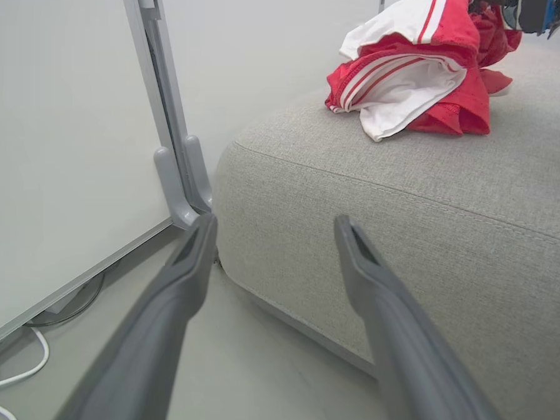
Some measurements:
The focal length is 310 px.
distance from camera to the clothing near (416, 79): 30.9 centimetres.
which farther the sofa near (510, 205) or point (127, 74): Point (127, 74).
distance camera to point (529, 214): 22.7 centimetres.
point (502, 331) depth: 24.0 centimetres.
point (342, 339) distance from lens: 37.7 centimetres.
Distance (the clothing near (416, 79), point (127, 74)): 47.5 centimetres.
